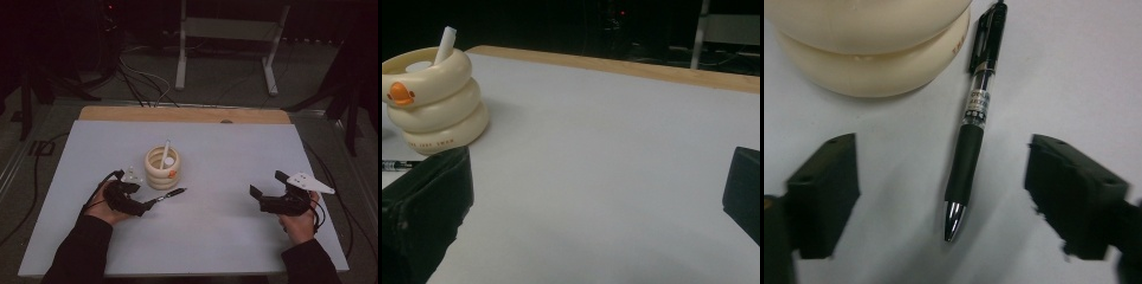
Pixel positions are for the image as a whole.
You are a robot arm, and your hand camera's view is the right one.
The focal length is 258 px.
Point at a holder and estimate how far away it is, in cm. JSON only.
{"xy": [870, 40], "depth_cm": 9.3}
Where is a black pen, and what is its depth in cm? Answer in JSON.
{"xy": [972, 118], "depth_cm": 12.7}
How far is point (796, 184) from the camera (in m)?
0.065
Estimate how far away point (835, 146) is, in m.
0.087
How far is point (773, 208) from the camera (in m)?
0.062
